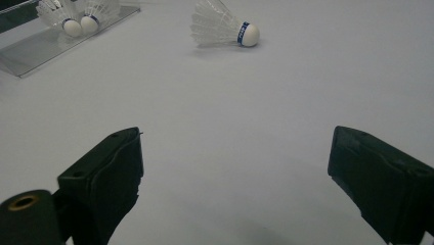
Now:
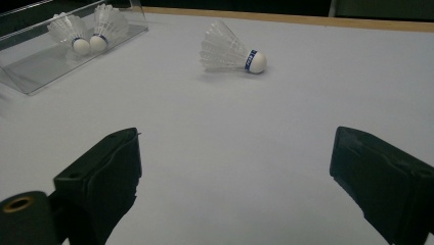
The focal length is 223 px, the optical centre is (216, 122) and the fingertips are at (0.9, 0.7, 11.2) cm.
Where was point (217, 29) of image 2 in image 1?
[207, 1]
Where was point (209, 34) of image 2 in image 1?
[199, 6]
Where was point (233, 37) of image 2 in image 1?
[225, 9]
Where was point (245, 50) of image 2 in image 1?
[236, 22]
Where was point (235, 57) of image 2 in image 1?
[227, 30]
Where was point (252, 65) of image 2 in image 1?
[244, 38]
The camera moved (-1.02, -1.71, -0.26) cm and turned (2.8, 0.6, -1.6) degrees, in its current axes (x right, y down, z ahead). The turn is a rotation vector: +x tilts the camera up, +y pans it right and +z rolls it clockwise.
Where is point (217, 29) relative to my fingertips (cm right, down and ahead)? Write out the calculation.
Same point in image 1: (207, 1)
Lens distortion: small
With the camera's turn undone = (207, 1) rotated by (-2.8, -0.6, 1.6) degrees = (208, 14)
Shift in y = 14 − 29 = -15 px
Pixels from centre = 14 − 122 = -108 px
Depth = (focal length × move down − pixels from centre × move ahead) ÷ shift = (223 × (-1.71) − (-108) × (-0.26)) ÷ (-15) = (-381.33 − 28.08) ÷ (-15) = -409.41 ÷ (-15) = 27.3 cm
Right of the camera = (x − centre x) × depth ÷ focal length = (217 − 216) × 27.3 ÷ 223 = 0.1 cm
Down from the camera = (y − centre y) × depth ÷ focal length = (29 − 122) × 27.3 ÷ 223 = -11.4 cm
From the fingertips = (right, down, depth) − fingertips = (0.1, -11.4, 27.3) − (0.9, 0.7, 11.2) = (-0.8, -12.1, 16.1) cm
Between the fingers? no
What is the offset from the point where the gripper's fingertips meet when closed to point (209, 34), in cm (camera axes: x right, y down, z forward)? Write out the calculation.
Same point in image 1: (199, 6)
Lens distortion: small
With the camera's turn undone = (199, 6) rotated by (-2.8, -0.6, 1.6) degrees = (200, 19)
Shift in y = 19 − 34 = -15 px
Pixels from centre = 19 − 122 = -103 px
Depth = (focal length × move down − pixels from centre × move ahead) ÷ shift = (223 × (-1.71) − (-103) × (-0.26)) ÷ (-15) = (-381.33 − 26.78) ÷ (-15) = -408.11 ÷ (-15) = 27.2 cm
Right of the camera = (x − centre x) × depth ÷ focal length = (209 − 216) × 27.2 ÷ 223 = -0.9 cm
Down from the camera = (y − centre y) × depth ÷ focal length = (34 − 122) × 27.2 ÷ 223 = -10.7 cm
From the fingertips = (right, down, depth) − fingertips = (-0.9, -10.7, 27.2) − (0.9, 0.7, 11.2) = (-1.8, -11.4, 16.0) cm
Between the fingers? no
